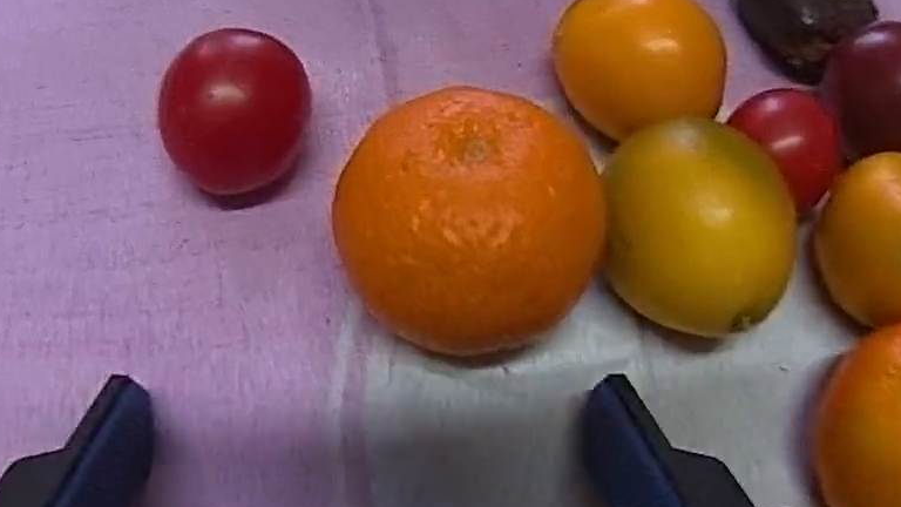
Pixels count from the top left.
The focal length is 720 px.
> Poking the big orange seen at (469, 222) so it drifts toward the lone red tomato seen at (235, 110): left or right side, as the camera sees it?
Right.
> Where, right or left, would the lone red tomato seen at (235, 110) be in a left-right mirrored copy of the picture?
Right.
